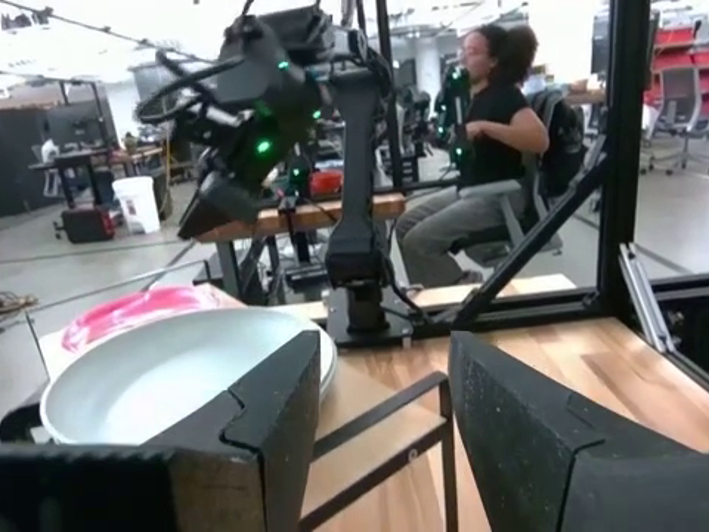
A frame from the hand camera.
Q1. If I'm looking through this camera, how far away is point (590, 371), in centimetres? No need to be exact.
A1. 58

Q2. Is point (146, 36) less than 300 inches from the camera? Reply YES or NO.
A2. YES

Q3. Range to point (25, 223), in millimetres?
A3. 5136

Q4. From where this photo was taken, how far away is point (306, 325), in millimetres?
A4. 397

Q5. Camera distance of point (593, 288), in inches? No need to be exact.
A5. 29

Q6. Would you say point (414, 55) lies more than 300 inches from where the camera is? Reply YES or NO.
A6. NO

